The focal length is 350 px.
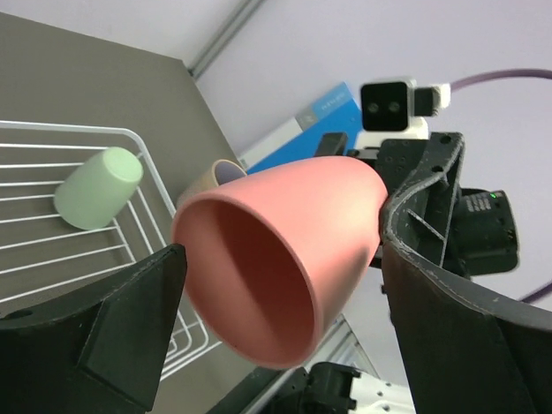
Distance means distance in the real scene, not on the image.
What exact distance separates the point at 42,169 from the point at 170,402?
0.357 m

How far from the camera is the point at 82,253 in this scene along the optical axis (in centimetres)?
45.1

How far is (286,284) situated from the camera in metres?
0.179

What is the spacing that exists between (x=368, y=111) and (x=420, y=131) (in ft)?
0.152

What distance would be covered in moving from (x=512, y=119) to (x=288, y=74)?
0.457 m

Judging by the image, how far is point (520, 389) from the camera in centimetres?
6.1

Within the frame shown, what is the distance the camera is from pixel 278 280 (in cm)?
18.0

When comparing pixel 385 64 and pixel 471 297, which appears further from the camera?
pixel 385 64

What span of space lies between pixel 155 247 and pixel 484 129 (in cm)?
60.2

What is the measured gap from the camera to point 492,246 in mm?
277

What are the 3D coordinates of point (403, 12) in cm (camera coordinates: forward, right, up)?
(64.5, 24.1, 36.9)

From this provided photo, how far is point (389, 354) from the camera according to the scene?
77.5 cm

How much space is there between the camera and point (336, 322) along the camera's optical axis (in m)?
0.781

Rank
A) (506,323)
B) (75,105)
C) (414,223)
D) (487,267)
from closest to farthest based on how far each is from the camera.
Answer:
(506,323)
(414,223)
(487,267)
(75,105)

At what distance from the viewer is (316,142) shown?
743mm

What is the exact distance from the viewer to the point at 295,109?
2.590 ft

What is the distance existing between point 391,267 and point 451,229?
0.187m

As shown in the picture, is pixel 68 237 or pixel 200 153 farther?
pixel 200 153

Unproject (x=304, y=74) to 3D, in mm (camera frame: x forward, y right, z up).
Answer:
(766, 63, 295)

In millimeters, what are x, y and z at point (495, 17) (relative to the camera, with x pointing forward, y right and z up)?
(573, 373, 322)

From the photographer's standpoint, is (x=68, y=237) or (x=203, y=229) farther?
(x=68, y=237)

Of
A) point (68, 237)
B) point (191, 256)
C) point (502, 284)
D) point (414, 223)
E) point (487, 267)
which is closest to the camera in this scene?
point (191, 256)

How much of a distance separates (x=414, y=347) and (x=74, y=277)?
0.441 metres
